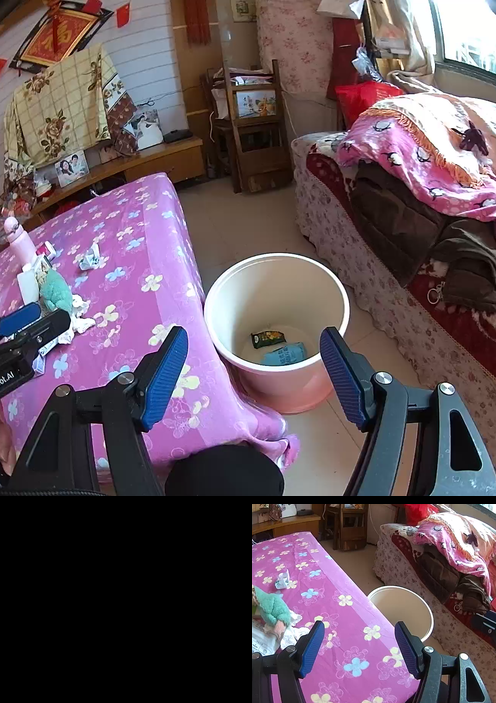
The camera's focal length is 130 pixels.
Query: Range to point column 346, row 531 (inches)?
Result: 48.7 inches
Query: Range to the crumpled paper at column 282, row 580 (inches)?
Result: 10.8 inches
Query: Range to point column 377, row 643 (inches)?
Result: 10.1 inches
